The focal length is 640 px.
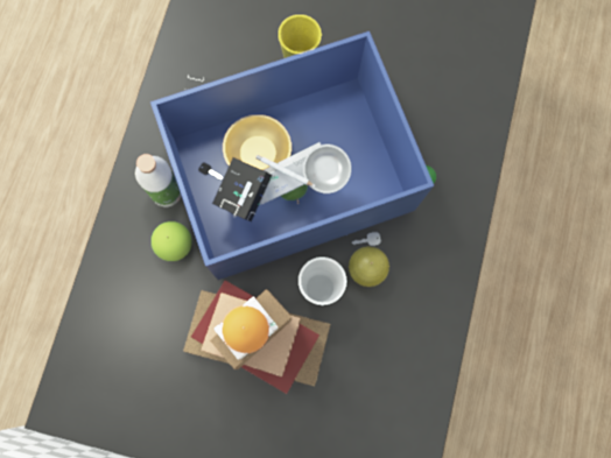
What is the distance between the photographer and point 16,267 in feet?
6.28

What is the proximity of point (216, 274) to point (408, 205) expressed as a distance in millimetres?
369

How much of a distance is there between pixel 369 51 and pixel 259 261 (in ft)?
1.40

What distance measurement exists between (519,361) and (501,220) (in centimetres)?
43.1

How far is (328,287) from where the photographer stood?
1.19 meters

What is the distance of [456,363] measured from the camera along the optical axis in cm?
116.7

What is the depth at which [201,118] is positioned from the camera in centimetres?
119.9

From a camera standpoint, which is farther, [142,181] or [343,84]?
[343,84]

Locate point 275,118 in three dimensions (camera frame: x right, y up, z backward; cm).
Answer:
(-5.9, 21.9, -126.1)

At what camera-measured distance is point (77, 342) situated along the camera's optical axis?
1.16 meters

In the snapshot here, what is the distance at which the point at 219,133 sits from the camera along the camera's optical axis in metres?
1.25

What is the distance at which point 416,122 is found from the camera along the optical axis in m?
1.27

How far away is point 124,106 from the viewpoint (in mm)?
2031

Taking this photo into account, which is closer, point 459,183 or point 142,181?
point 142,181

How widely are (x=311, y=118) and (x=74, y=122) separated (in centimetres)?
106.6

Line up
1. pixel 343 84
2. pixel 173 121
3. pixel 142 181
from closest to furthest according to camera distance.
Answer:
pixel 142 181 < pixel 173 121 < pixel 343 84

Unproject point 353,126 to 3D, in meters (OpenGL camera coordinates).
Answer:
(0.096, 0.203, -1.260)

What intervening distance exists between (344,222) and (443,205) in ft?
0.82

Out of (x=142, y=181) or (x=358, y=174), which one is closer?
(x=142, y=181)

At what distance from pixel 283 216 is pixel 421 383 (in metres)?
0.40

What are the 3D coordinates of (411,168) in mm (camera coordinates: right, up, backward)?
(188, 108, -1132)

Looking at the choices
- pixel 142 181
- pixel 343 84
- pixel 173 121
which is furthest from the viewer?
pixel 343 84

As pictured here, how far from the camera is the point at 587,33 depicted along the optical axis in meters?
2.12
